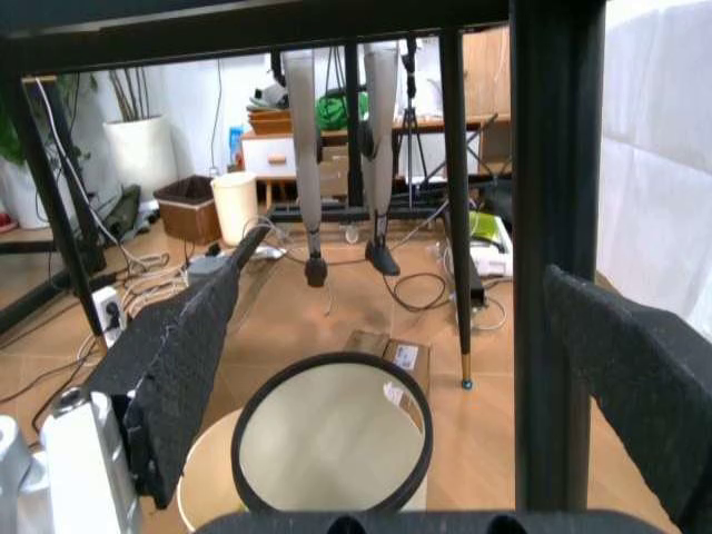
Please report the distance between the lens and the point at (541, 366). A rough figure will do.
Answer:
about 24 cm
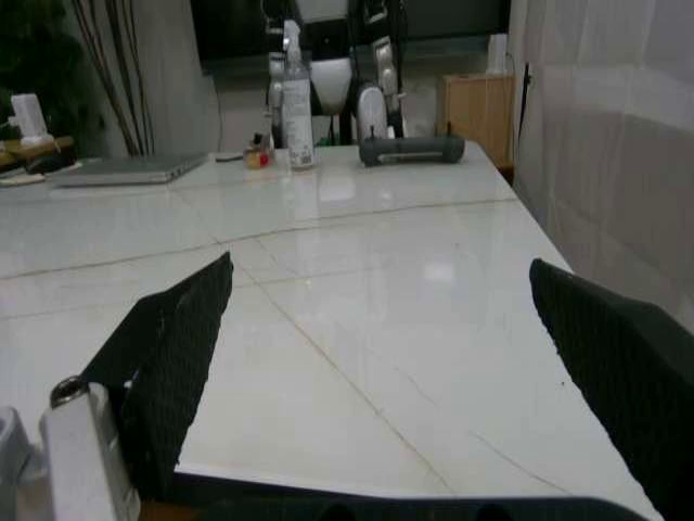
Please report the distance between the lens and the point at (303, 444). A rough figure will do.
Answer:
about 23 cm
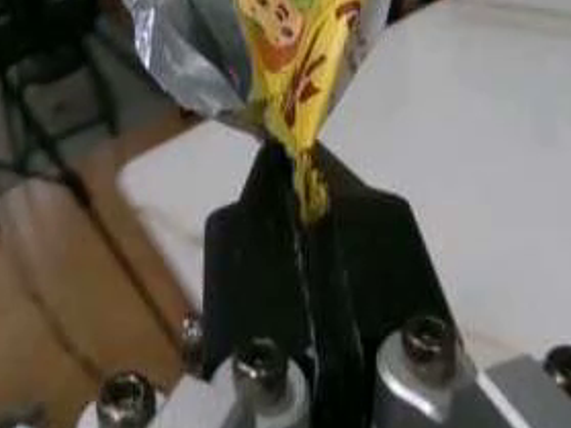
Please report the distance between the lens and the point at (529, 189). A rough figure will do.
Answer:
about 47 cm
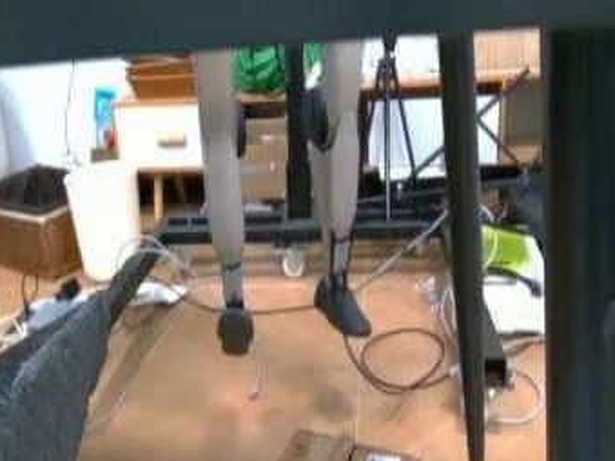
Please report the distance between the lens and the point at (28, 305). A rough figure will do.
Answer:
about 183 cm
